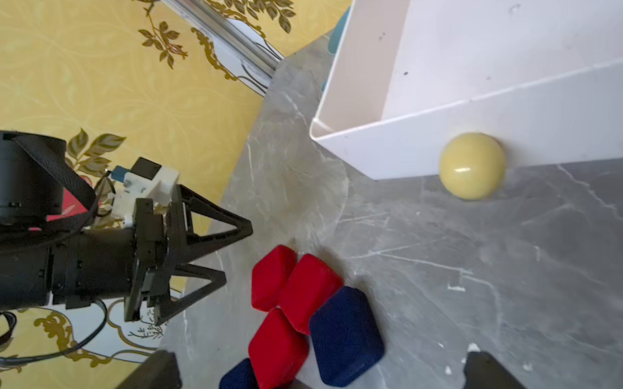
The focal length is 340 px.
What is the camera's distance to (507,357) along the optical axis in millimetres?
201

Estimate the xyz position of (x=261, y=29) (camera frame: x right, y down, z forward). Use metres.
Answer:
(-0.104, -0.324, 0.699)

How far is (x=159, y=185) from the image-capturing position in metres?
0.347

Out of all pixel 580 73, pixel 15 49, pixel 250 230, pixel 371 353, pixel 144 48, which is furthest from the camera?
pixel 144 48

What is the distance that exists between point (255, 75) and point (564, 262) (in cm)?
71.0

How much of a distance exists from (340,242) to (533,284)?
0.173 m

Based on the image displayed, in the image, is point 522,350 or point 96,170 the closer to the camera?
point 522,350

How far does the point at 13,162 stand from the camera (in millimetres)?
251

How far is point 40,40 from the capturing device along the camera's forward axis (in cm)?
53.9

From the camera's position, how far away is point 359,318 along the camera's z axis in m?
0.270

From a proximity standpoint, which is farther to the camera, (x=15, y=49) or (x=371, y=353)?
(x=15, y=49)

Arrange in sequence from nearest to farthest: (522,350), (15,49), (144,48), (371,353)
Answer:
1. (522,350)
2. (371,353)
3. (15,49)
4. (144,48)

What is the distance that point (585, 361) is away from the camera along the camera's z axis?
0.176 m

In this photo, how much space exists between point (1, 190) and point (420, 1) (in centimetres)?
34.9

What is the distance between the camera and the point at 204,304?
49.7 centimetres

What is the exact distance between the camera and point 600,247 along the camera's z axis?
18.9 centimetres

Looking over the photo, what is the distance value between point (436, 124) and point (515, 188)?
0.278 ft

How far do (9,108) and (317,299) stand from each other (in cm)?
55.2

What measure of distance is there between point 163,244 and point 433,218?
22.2 cm

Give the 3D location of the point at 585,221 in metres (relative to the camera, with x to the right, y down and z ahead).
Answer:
(0.161, 0.014, 0.199)

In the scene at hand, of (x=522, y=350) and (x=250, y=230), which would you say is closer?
(x=522, y=350)

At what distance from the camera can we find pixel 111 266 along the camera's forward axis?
280 mm

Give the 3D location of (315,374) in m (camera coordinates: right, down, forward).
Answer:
(0.004, 0.144, 0.300)
